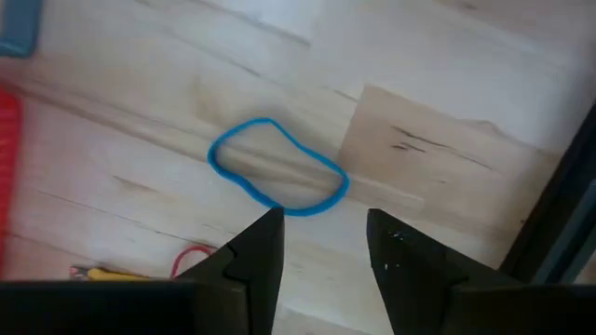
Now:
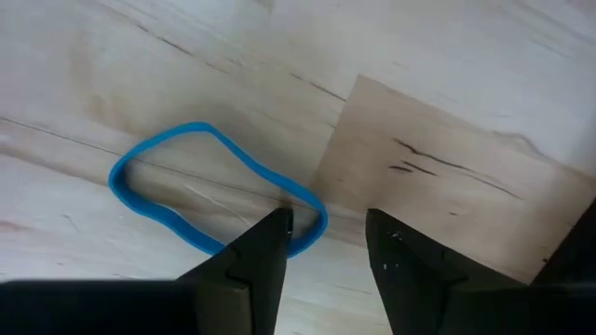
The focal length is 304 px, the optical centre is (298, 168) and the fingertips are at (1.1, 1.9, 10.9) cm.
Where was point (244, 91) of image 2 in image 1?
[293, 97]
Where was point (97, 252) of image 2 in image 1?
[195, 208]
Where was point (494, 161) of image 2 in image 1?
[469, 141]
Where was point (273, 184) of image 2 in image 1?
[311, 159]
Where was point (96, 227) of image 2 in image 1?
[195, 190]
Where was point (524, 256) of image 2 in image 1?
[506, 218]
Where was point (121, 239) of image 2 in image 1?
[211, 199]
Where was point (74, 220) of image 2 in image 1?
[181, 184]
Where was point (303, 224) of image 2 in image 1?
[331, 187]
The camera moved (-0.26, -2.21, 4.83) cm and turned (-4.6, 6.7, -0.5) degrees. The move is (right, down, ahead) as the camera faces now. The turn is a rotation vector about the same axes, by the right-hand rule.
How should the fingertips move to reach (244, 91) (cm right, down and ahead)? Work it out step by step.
Match in image 1: (293, 97)
Lens distortion: small
With the camera's turn undone = (293, 97) rotated by (4.6, -6.7, 0.5) degrees = (257, 70)
Disparity in y = 70 - 91 = -21 px
Pixels from centre = 70 - 168 = -98 px
Depth = (focal length × move down - pixels from centre × move ahead) / disparity = (304 × (-2.21) - (-98) × 4.83) / (-21) = (-671.84 - (-473.34)) / (-21) = -198.5 / (-21) = 9.5 cm
Right of the camera = (x - centre x) × depth / focal length = (244 - 298) × 9.5 / 304 = -1.7 cm
Down from the camera = (y - centre y) × depth / focal length = (91 - 168) × 9.5 / 304 = -2.4 cm
From the fingertips = (right, down, depth) - fingertips = (-1.7, -2.4, 9.5) - (1.1, 1.9, 10.9) = (-2.8, -4.3, -1.4) cm
Between the fingers? no
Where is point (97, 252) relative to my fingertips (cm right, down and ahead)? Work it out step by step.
Match in image 1: (195, 208)
Lens distortion: small
With the camera's turn undone = (195, 208) rotated by (4.6, -6.7, 0.5) degrees = (154, 184)
Disparity in y = 184 - 252 = -68 px
Pixels from centre = 184 - 168 = 16 px
Depth = (focal length × move down - pixels from centre × move ahead) / disparity = (304 × (-2.21) - 16 × 4.83) / (-68) = (-671.84 - 77.28) / (-68) = -749.12 / (-68) = 11.0 cm
Right of the camera = (x - centre x) × depth / focal length = (97 - 298) × 11.0 / 304 = -7.3 cm
Down from the camera = (y - centre y) × depth / focal length = (252 - 168) × 11.0 / 304 = 3.0 cm
From the fingertips = (right, down, depth) - fingertips = (-7.3, 3.0, 11.0) - (1.1, 1.9, 10.9) = (-8.4, 1.1, 0.1) cm
Between the fingers? no
